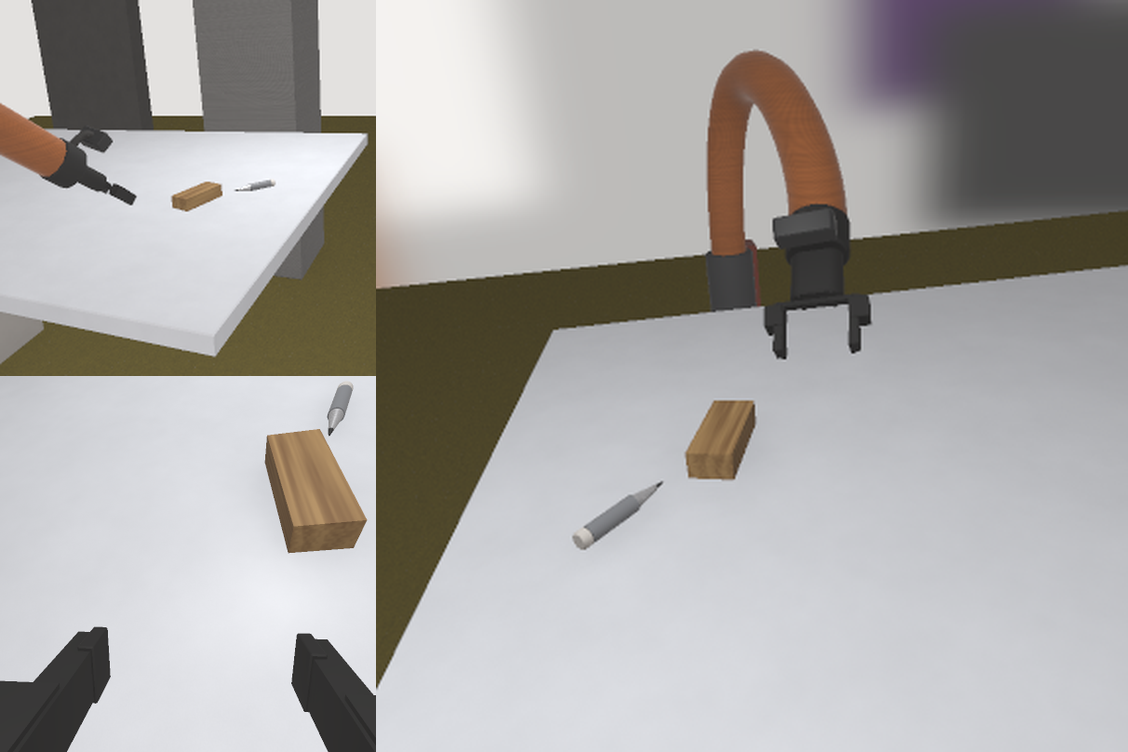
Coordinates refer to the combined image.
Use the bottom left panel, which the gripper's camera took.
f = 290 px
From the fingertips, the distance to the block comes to 124 mm.
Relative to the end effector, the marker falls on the right.
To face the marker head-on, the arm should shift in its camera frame up.
